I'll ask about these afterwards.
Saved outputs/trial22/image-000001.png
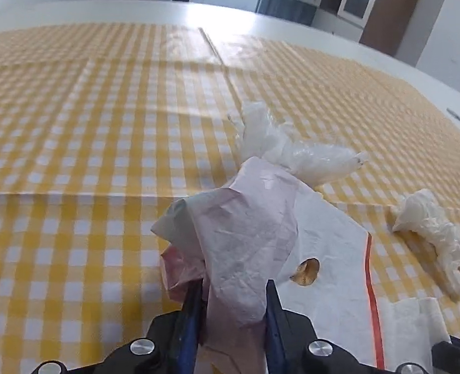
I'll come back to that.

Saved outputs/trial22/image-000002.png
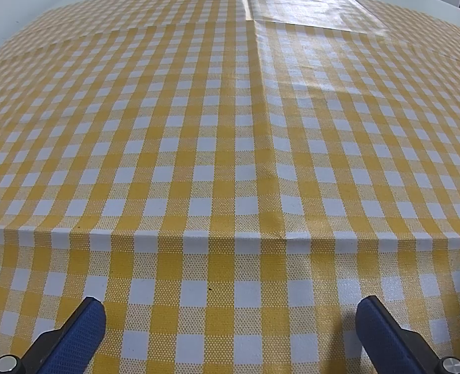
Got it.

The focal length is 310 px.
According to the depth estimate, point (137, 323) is 10.9 cm from the camera.
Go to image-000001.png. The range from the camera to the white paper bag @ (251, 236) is 10.5 cm.
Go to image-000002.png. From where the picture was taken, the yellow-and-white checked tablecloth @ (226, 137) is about 18.0 cm away.
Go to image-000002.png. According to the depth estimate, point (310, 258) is 12.8 cm from the camera.
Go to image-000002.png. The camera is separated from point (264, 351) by 10.2 cm.
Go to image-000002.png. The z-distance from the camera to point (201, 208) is 14.6 cm.
